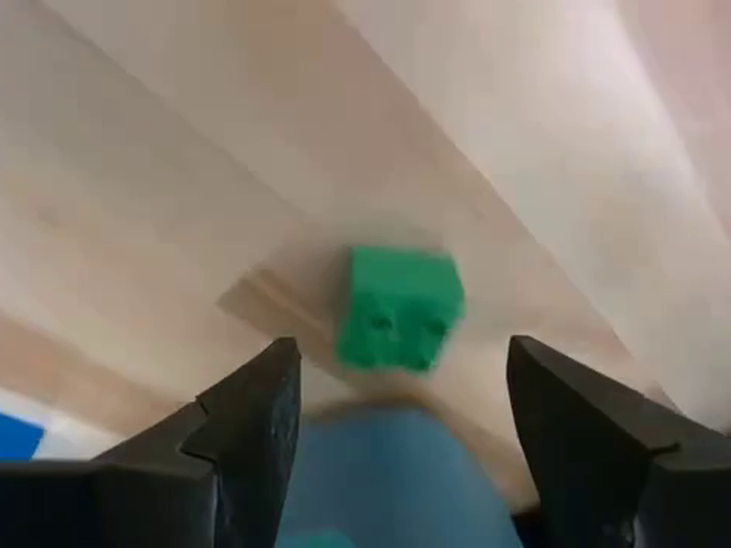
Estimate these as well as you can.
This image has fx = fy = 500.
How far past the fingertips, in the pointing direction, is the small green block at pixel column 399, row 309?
About 2.4cm.
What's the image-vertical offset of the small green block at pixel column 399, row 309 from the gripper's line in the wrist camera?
Up 0.2cm.
